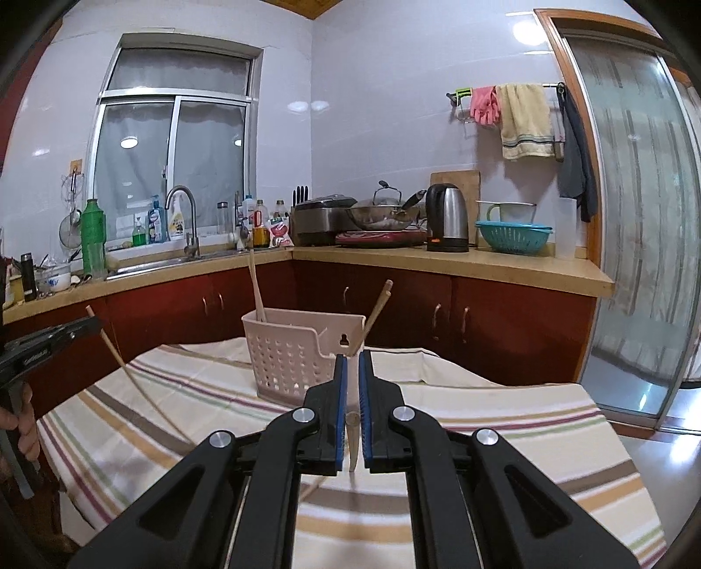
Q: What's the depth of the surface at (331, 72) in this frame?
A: 58 in
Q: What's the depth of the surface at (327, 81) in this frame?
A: 60 in
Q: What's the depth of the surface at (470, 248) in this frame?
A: 39 in
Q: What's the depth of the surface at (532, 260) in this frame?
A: 26 in
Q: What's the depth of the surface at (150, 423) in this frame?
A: 12 in
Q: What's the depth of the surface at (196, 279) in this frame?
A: 34 in
